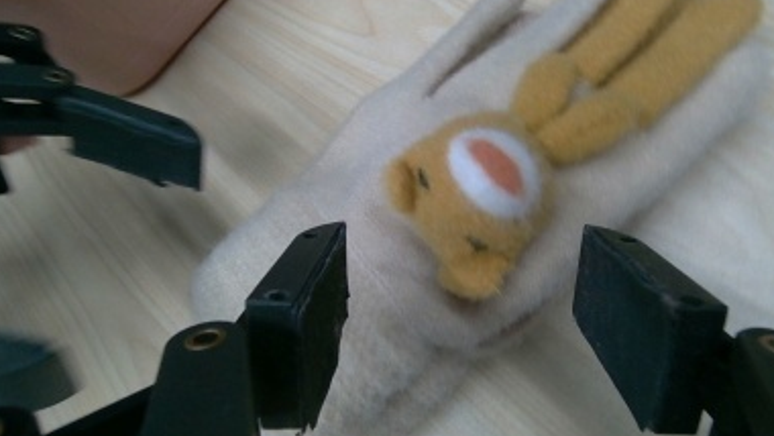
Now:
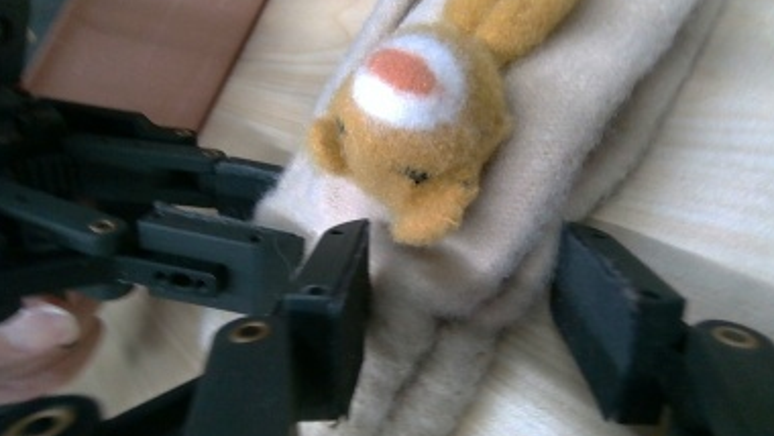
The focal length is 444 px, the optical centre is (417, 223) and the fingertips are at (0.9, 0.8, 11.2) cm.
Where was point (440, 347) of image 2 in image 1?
[427, 365]
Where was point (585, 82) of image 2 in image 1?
[604, 204]
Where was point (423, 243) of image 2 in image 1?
[467, 298]
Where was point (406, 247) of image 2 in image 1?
[446, 293]
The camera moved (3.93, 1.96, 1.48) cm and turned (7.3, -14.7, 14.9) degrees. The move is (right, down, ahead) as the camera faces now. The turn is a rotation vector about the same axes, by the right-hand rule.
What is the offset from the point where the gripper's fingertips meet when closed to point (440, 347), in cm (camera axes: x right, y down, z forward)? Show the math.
In image 1: (427, 365)
Lens distortion: small
Corrected for the turn = (427, 365) rotated by (-7.3, 14.7, -14.9) degrees = (596, 415)
Shift in x = 596 - 440 = 156 px
Pixels from centre = 596 - 417 = 179 px
Depth = (focal length · move right - pixels from centre · move ahead) / shift = (444 · 3.93 - 179 · 1.48) / 156 = (1744.92 - 264.92) / 156 = 1480 / 156 = 9.5 cm
Right of the camera = (x - centre x) · depth / focal length = (440 - 417) · 9.5 / 444 = 0.5 cm
Down from the camera = (y - centre y) · depth / focal length = (347 - 223) · 9.5 / 444 = 2.7 cm
Offset = (right, down, depth) - fingertips = (0.5, 2.7, 9.5) - (0.9, 0.8, 11.2) = (-0.4, 1.9, -1.7) cm
Between the fingers? maybe
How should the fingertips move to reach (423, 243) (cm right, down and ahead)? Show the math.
In image 1: (467, 298)
Lens distortion: small
Corrected for the turn = (467, 298) rotated by (-7.3, 14.7, -14.9) degrees = (619, 332)
Shift in x = 619 - 423 = 196 px
Pixels from centre = 619 - 417 = 202 px
Depth = (focal length · move right - pixels from centre · move ahead) / shift = (444 · 3.93 - 202 · 1.48) / 196 = (1744.92 - 298.96) / 196 = 1445.96 / 196 = 7.4 cm
Right of the camera = (x - centre x) · depth / focal length = (423 - 417) · 7.4 / 444 = 0.1 cm
Down from the camera = (y - centre y) · depth / focal length = (243 - 223) · 7.4 / 444 = 0.3 cm
Offset = (right, down, depth) - fingertips = (0.1, 0.3, 7.4) - (0.9, 0.8, 11.2) = (-0.8, -0.5, -3.8) cm
Between the fingers? maybe
